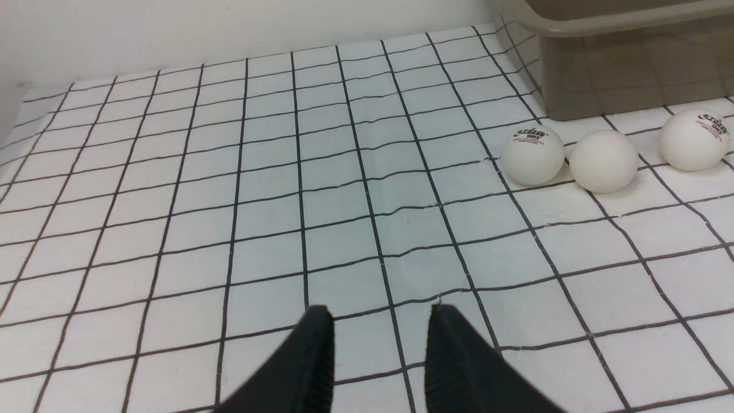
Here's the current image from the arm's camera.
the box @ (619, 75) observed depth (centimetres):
36
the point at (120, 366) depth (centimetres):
28
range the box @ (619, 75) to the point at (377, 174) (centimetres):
18
